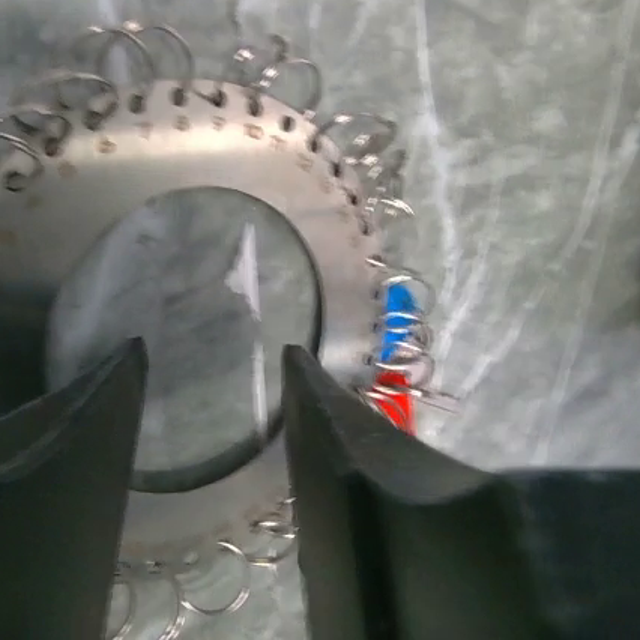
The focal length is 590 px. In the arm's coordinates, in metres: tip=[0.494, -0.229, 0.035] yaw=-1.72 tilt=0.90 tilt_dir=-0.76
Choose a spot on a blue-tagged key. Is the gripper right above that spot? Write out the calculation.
Blue-tagged key: at (398, 301)
Where the gripper would land: (176, 336)
Gap right in the image ≈ 0.088 m
Gap up in the image ≈ 0.001 m
Image right, in the arm's axes = (cos(yaw), sin(yaw)) = (cos(-1.72), sin(-1.72)) = (-0.149, -0.989)
Image up, in the arm's axes = (-sin(yaw), cos(yaw)) = (0.989, -0.149)
Move = gap right × image right + gap up × image up = 0.088 × (-0.149, -0.989) + 0.001 × (0.989, -0.149) = (-0.012, -0.087) m
Target = tip + move = (0.494, -0.229) + (-0.012, -0.087) = (0.482, -0.316) m
Length of the move = √((-0.012)² + (-0.087)²) = 0.088 m
Lined up (within 0.02 m)? 0.088 ≥ 0.02, so no
